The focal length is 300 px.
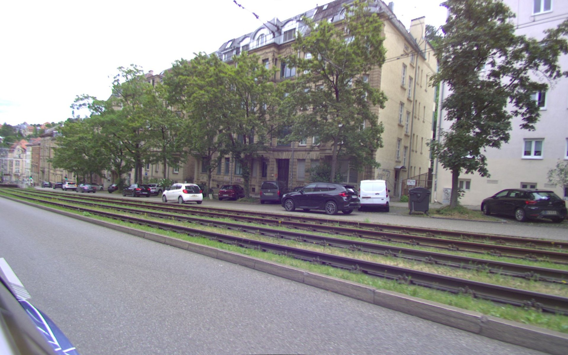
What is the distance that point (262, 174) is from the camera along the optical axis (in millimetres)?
32197

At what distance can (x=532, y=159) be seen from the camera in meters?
17.2

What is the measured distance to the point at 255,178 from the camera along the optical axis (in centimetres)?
3276

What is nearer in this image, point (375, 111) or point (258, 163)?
point (375, 111)

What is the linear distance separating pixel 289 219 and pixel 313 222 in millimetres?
1080

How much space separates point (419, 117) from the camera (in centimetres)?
3158

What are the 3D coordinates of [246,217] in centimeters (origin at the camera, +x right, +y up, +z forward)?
(-124, -149, 1101)

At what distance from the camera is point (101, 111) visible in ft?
118

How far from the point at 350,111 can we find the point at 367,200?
533 cm

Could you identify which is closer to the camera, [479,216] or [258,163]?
[479,216]

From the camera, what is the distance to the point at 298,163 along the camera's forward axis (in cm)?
2891

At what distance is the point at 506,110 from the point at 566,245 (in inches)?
418

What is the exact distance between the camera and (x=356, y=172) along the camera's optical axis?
81.7 ft

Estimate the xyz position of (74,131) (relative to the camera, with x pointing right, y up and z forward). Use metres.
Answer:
(-40.21, 8.52, 57.80)

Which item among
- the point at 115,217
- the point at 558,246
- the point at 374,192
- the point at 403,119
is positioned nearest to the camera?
the point at 558,246

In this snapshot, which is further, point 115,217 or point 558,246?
point 115,217

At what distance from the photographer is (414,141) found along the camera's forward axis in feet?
101

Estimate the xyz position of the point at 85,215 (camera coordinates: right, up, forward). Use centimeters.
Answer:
(-717, -140, 1090)

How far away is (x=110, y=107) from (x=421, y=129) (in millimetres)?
36507

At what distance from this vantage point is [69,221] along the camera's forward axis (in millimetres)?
9824

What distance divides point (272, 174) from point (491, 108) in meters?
20.4

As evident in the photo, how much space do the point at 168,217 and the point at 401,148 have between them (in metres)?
23.6

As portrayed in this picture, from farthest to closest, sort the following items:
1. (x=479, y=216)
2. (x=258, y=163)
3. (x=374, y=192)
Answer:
(x=258, y=163)
(x=374, y=192)
(x=479, y=216)
